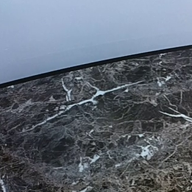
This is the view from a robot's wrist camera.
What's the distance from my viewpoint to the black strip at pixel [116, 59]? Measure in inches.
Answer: From where the picture was taken, the black strip at pixel [116, 59] is about 20.6 inches away.
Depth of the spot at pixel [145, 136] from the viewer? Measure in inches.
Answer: In camera coordinates, the spot at pixel [145, 136] has a depth of 14.8 inches.
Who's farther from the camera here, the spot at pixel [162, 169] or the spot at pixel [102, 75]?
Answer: From the camera's viewpoint, the farther of the spot at pixel [162, 169] and the spot at pixel [102, 75] is the spot at pixel [102, 75].
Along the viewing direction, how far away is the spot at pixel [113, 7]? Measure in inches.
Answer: The distance from the camera to the spot at pixel [113, 7] is 17.0 inches.
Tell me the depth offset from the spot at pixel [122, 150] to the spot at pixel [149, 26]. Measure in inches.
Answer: The depth offset of the spot at pixel [149, 26] relative to the spot at pixel [122, 150] is 5.0 inches.
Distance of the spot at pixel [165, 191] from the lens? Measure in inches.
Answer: Measured from the camera, the spot at pixel [165, 191] is 12.0 inches away.
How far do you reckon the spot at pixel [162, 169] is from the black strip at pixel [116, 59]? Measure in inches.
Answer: The 3D distance between the spot at pixel [162, 169] and the black strip at pixel [116, 59] comes to 11.7 inches.
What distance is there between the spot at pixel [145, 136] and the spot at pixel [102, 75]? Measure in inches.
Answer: As the crow flies, the spot at pixel [145, 136] to the spot at pixel [102, 75] is 7.2 inches.
